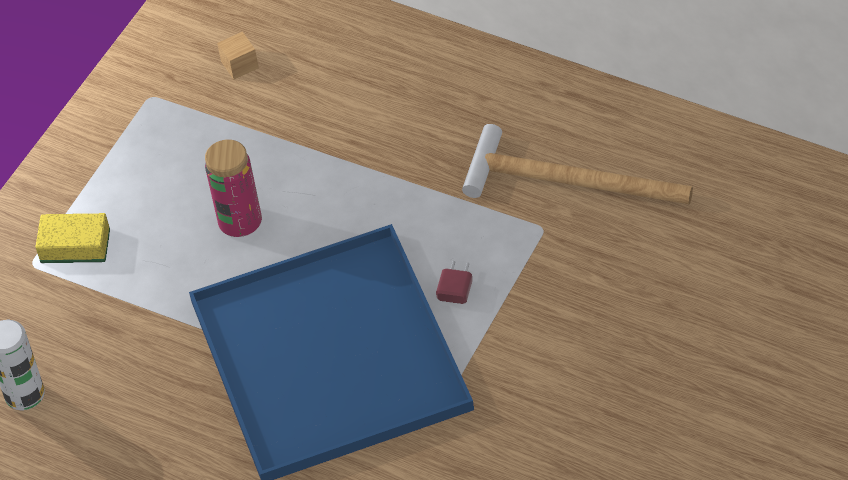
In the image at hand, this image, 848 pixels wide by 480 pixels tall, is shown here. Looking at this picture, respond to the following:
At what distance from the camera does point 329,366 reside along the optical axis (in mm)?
3589

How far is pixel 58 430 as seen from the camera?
3.567m

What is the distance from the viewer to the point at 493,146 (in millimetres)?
3770

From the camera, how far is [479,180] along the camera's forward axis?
3732 millimetres

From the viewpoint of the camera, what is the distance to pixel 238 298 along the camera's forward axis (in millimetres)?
3669

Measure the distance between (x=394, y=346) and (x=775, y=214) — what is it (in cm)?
54.0

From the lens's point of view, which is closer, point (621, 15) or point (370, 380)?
point (370, 380)

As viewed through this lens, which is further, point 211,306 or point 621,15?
point 621,15

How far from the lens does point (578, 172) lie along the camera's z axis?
3.724 meters

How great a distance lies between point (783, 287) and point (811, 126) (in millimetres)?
355

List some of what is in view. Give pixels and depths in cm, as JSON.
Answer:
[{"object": "tray", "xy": [329, 353], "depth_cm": 360.1}, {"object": "jar", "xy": [232, 188], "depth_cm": 364.9}]

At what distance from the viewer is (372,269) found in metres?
3.680

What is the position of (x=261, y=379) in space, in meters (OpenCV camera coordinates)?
(-0.210, 0.180, 3.585)

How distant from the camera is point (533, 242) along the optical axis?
12.103ft

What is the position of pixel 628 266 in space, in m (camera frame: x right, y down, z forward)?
(0.269, 0.035, 3.652)

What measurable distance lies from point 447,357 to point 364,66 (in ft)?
1.736

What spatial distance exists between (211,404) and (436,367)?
0.962 ft
